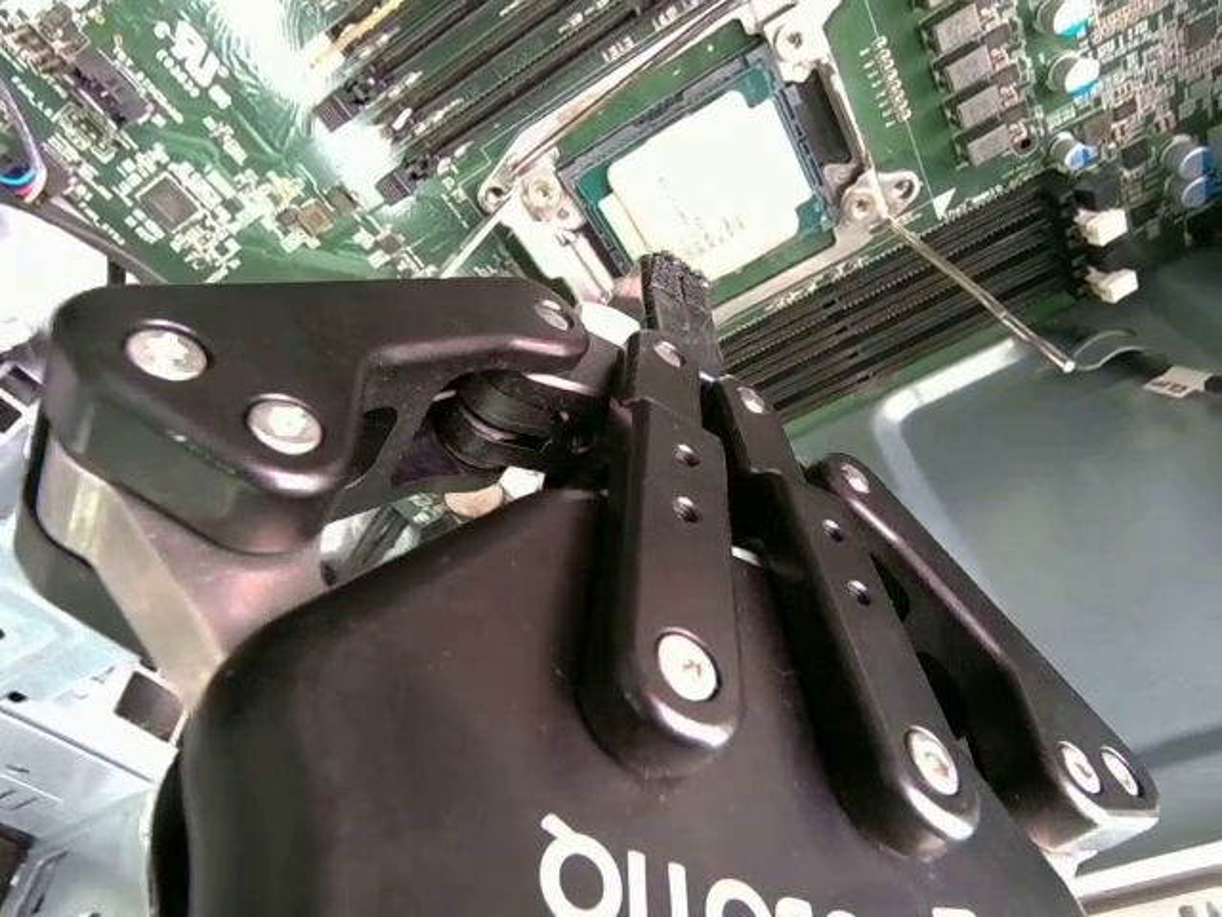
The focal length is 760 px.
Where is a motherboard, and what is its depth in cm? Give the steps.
Location: (548, 142)
Endpoints: (71, 208), (1207, 208)
Size in the image = 1207 − 71 = 1136 px
Real size ≈ 31.5 cm
Depth = focal length × real size ÷ size in the image = 760 × 31.5 ÷ 1136 = 21.1 cm
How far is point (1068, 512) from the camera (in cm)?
19.3
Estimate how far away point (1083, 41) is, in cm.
18.5
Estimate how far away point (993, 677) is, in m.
0.102
